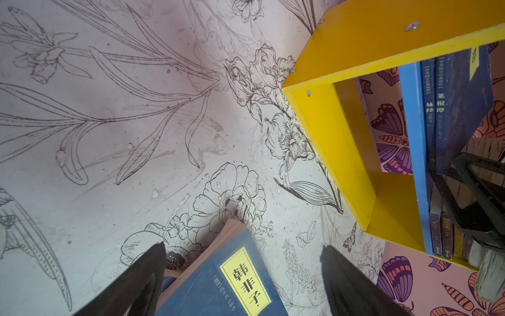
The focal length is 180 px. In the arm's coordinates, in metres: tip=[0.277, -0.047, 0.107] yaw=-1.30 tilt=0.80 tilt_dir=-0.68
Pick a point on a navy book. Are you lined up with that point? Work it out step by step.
Navy book: at (230, 286)
Where the gripper would land if it went straight down: (173, 208)
Error right in the image ~ 0.049 m
Error up in the image ~ -0.082 m
Image right, in the arm's axes = (cos(yaw), sin(yaw)) = (cos(-1.30), sin(-1.30)) = (0.267, -0.964)
Image up, in the arm's axes = (-sin(yaw), cos(yaw)) = (0.964, 0.267)
Move = error right * image right + error up * image up = 0.049 * (0.267, -0.964) + (-0.082) * (0.964, 0.267) = (-0.066, -0.069) m
New position = tip + move = (0.277, -0.047) + (-0.066, -0.069) = (0.211, -0.116) m
Length of the move = sqrt((-0.066)**2 + (-0.069)**2) = 0.095 m
Lined up (within 0.02 m)? 0.095 >= 0.02, so no
